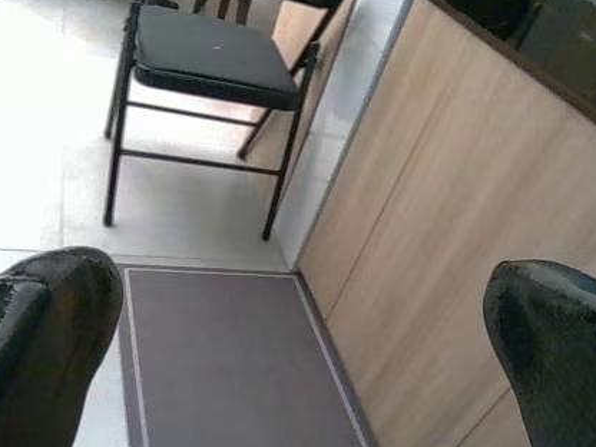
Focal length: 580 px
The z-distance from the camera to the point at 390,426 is 1.08 m.
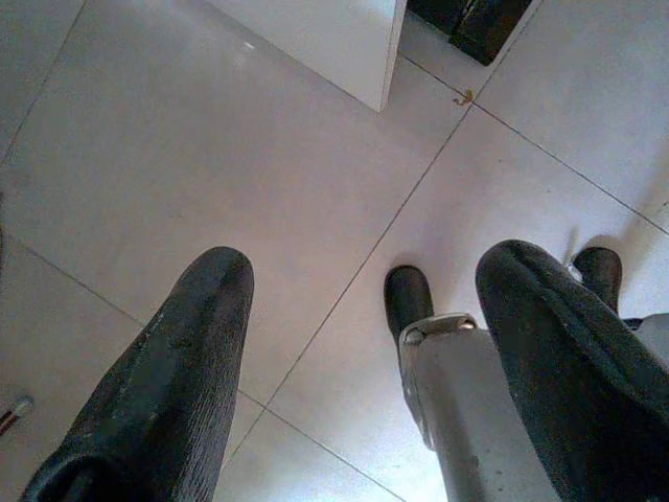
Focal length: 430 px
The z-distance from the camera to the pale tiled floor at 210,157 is 0.63 m.
